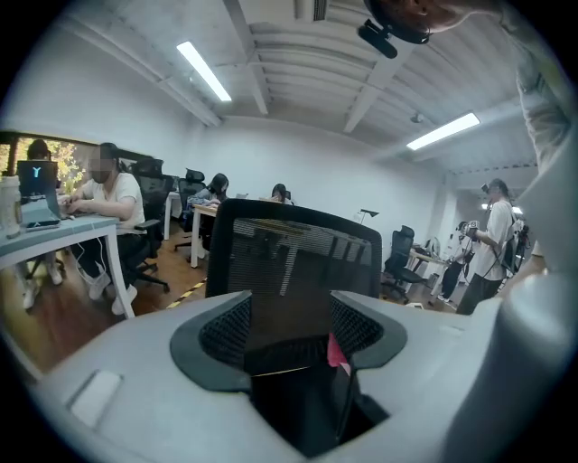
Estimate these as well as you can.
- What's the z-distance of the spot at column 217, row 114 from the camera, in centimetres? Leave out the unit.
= 226.7
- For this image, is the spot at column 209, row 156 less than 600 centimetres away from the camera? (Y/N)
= Y
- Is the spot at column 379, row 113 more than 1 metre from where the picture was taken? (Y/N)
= Y
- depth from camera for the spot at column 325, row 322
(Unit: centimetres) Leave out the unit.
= 31.0
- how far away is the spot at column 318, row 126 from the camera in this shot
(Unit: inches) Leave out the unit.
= 89.0
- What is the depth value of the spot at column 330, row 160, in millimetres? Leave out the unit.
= 2443
